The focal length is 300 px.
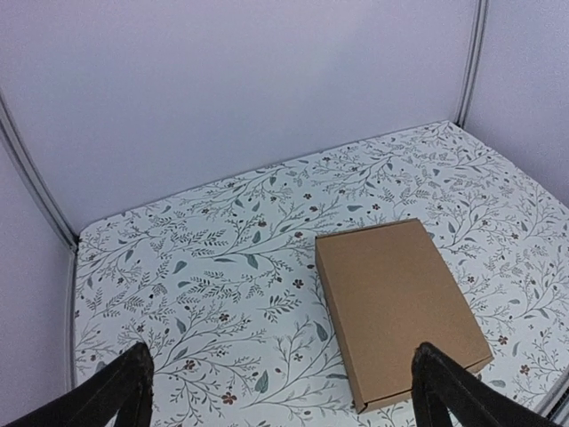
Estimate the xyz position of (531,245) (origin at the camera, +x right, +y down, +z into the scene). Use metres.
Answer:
(0.517, 0.075, 0.479)

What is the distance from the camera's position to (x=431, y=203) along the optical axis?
1.931ft

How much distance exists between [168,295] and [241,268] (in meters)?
0.133

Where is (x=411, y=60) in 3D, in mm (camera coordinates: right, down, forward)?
(340, -388, 682)

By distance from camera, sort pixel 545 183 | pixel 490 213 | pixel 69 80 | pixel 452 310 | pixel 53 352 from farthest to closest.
pixel 545 183 > pixel 490 213 > pixel 69 80 > pixel 53 352 > pixel 452 310

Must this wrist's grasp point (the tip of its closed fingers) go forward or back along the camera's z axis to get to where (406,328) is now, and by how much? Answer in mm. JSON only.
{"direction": "forward", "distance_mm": 245}

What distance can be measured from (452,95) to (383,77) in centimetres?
31.7

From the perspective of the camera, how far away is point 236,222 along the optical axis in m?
0.584

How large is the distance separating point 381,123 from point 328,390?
2.213 feet

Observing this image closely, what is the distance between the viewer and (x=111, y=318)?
0.432 metres

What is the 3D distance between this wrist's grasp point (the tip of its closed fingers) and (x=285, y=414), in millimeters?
311

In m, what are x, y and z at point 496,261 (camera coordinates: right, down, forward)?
(0.400, 0.098, 0.462)

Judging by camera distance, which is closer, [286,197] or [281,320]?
[281,320]

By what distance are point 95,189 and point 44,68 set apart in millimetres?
278

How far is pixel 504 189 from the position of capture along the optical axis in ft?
2.004

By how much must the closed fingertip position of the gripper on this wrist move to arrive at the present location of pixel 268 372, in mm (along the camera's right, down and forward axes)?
(-18, 167, 276)

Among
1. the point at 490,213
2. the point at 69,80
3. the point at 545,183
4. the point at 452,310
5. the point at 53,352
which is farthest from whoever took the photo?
the point at 545,183

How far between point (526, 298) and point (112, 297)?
732mm

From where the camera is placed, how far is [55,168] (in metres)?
0.501

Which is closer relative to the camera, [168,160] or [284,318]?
[284,318]

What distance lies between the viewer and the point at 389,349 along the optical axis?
1.055 ft

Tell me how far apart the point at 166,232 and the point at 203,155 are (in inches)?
7.24

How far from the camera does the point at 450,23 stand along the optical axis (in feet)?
2.109

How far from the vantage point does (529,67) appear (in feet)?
1.889

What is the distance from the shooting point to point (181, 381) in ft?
1.181

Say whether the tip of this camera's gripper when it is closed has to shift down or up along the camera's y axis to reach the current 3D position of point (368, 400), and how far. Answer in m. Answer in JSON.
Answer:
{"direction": "down", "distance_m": 0.158}

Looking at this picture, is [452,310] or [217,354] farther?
[217,354]
